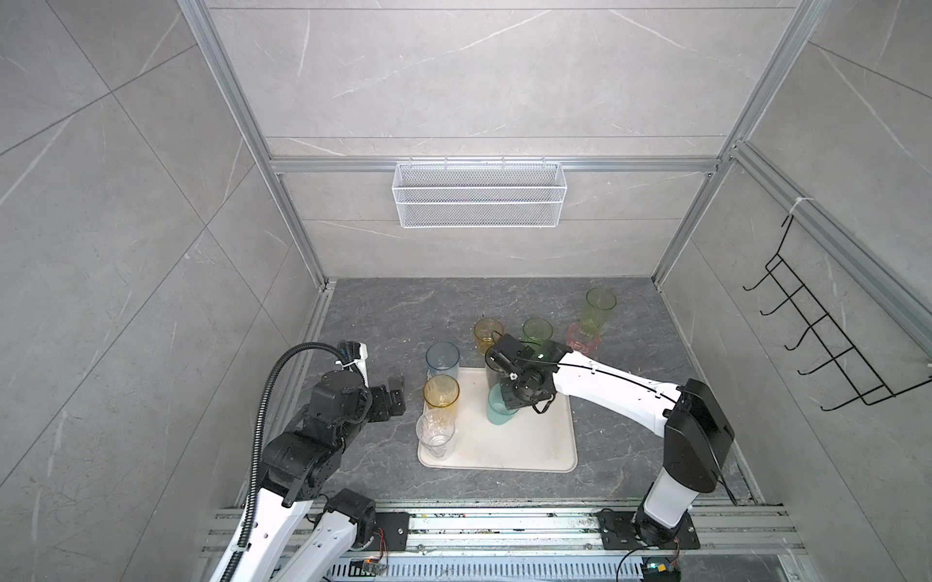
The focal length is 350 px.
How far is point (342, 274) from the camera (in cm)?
126.6
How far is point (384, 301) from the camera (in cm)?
117.0
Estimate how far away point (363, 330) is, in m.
1.097
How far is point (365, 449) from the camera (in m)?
0.867
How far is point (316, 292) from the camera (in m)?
1.272
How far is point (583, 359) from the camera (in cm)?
58.0
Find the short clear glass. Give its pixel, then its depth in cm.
(435, 435), 87.8 cm
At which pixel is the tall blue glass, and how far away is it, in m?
(443, 353), 0.874 m
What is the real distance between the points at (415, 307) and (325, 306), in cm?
31.1
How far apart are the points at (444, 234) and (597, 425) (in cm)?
71.7
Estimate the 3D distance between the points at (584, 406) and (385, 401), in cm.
56.2
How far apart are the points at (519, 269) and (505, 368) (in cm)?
62.0
